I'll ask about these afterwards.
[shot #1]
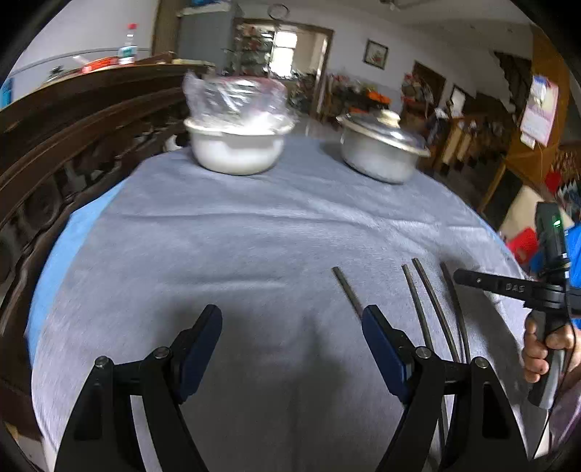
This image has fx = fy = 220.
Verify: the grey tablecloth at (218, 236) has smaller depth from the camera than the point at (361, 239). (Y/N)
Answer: Y
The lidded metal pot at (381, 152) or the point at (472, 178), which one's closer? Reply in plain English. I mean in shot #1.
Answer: The closer one is the lidded metal pot at (381, 152).
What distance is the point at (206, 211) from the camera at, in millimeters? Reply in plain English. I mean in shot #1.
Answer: 260 millimeters.
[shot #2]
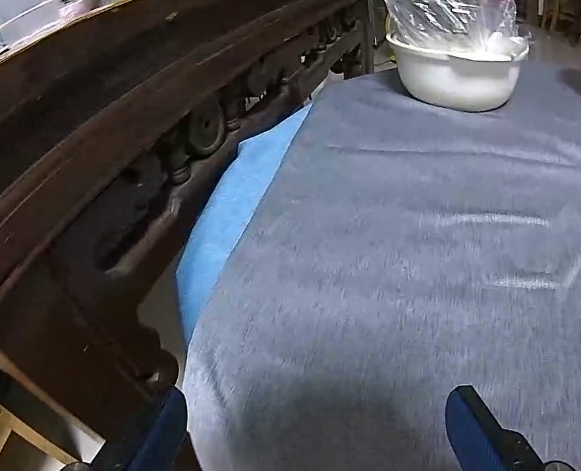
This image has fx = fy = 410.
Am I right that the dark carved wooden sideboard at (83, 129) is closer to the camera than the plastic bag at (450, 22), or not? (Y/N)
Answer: Y
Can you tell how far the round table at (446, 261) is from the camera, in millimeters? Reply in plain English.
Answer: The depth is 268 millimeters.
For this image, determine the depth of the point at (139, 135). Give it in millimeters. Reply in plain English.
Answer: About 287 millimeters.
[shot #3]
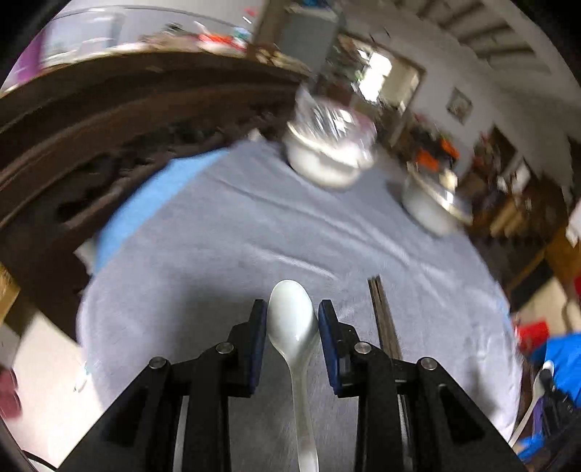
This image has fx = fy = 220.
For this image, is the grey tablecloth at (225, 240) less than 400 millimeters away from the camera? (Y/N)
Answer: Y
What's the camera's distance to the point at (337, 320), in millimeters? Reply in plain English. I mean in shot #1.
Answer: That's 183 millimeters.
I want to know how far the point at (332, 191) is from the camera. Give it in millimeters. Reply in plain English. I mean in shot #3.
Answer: Estimated at 410 millimeters.
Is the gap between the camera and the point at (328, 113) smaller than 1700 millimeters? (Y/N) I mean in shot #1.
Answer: N
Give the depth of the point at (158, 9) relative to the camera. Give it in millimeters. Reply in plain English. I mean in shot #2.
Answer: About 271 millimeters from the camera.
